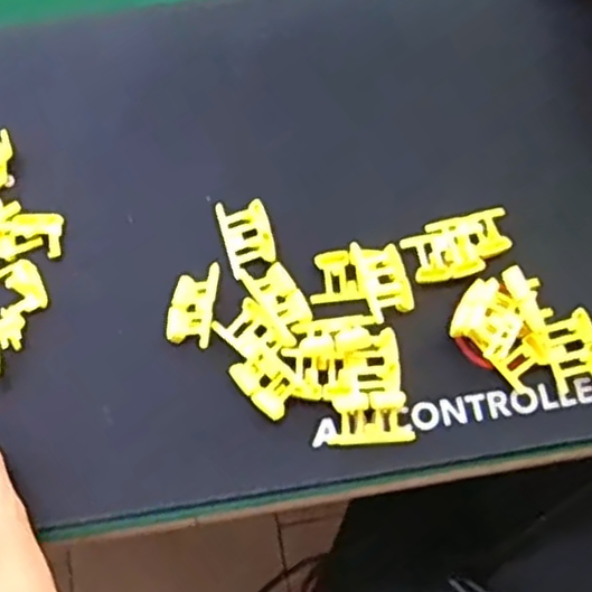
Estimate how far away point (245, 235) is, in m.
0.43
